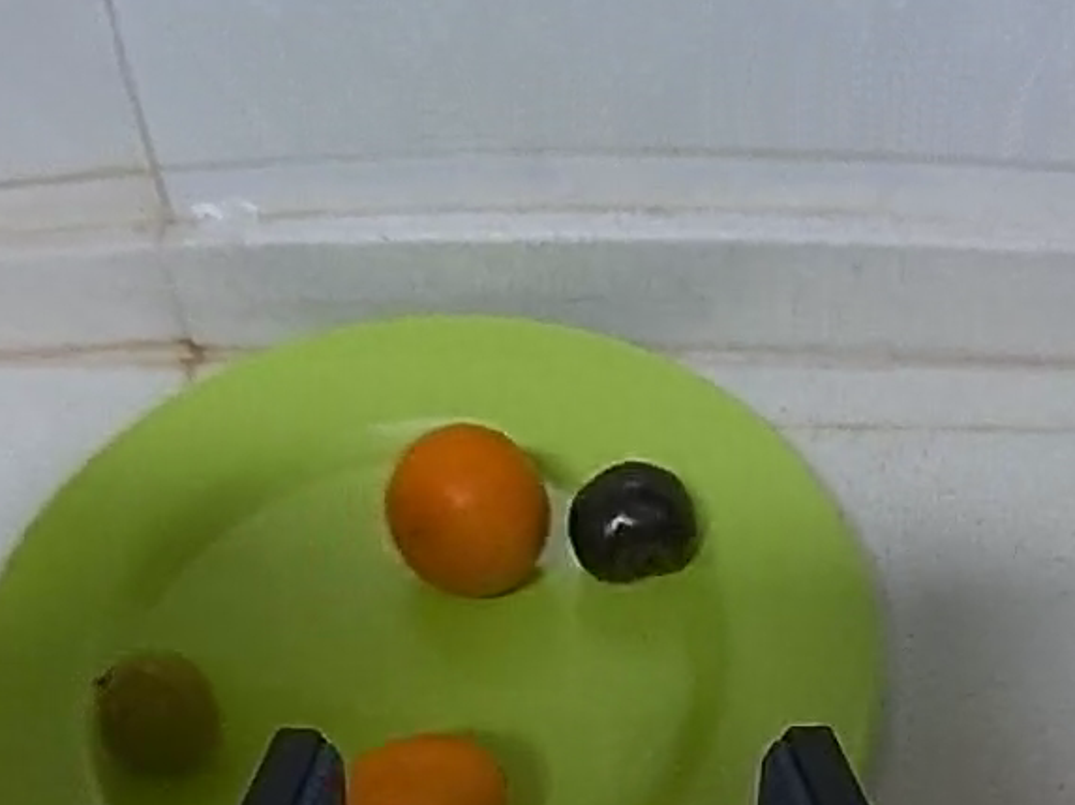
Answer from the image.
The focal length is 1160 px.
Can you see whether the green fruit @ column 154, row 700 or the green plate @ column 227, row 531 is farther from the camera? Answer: The green plate
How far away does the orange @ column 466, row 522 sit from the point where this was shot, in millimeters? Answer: Around 260 mm
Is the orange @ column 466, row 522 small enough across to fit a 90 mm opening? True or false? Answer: True
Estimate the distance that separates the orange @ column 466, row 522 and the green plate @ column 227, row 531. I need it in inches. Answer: Around 3.1 in
